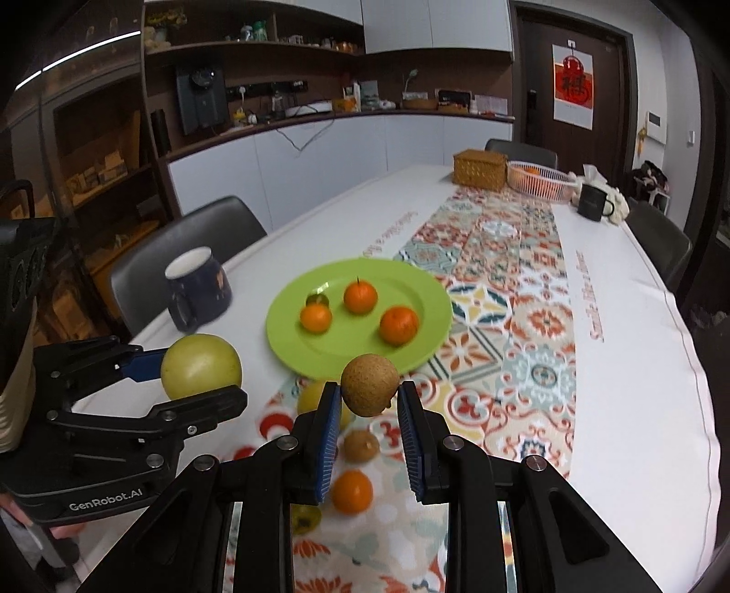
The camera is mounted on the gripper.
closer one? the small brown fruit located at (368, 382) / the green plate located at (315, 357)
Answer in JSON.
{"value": "small brown fruit"}

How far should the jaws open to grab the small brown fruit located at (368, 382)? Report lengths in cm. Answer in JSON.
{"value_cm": 2.3}

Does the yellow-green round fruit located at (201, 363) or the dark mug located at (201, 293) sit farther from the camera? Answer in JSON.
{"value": "dark mug"}

